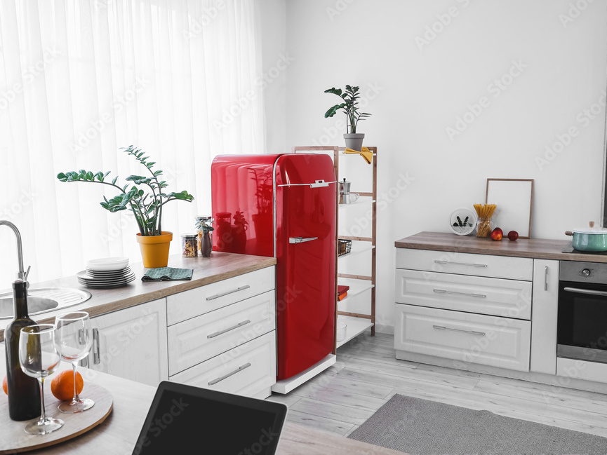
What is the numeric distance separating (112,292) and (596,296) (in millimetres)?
2625

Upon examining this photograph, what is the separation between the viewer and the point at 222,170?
10.4 feet

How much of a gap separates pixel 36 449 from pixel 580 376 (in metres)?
3.14

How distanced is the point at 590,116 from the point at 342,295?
1992 mm

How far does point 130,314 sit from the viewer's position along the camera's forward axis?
2.17 metres

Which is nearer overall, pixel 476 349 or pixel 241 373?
pixel 241 373

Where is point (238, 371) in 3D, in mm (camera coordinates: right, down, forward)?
(-337, 752, 2815)

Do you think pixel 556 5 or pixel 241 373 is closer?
pixel 241 373

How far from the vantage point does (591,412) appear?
9.76 feet

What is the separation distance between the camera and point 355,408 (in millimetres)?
3021

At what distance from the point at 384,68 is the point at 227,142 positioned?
1.34 meters

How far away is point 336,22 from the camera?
14.0 ft

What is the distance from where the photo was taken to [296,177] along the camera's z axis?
3.03 meters

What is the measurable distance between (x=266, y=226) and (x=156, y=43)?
4.17 feet

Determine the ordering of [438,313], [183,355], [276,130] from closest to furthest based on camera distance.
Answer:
[183,355] < [438,313] < [276,130]

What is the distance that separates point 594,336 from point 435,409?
104 centimetres

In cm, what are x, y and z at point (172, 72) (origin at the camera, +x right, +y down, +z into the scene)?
(-80, -95, 330)

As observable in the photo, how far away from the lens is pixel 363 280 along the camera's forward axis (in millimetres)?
4349

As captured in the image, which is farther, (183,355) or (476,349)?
(476,349)

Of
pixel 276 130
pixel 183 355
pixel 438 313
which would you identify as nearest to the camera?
pixel 183 355

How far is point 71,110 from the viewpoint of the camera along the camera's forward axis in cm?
265

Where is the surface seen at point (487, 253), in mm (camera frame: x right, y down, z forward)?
(1145, 162, 3398)

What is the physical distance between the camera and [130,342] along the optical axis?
2183 millimetres
